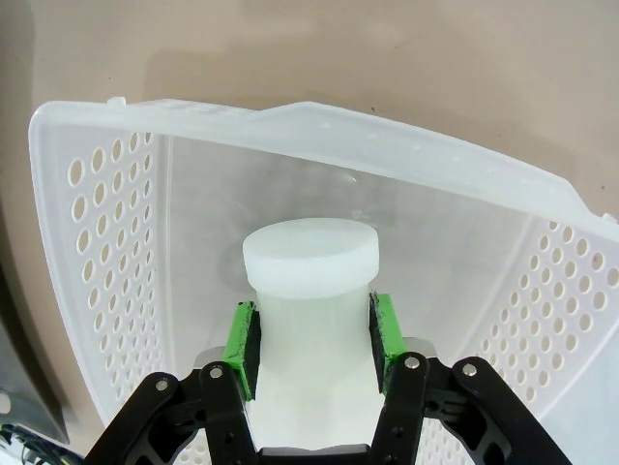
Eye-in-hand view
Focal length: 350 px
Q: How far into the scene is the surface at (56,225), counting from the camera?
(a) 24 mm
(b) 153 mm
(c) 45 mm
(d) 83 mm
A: (d)
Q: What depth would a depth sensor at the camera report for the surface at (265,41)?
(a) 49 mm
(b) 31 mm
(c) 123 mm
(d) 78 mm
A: (c)
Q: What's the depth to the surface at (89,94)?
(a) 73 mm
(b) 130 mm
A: (b)
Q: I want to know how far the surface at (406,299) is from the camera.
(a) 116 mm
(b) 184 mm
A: (b)
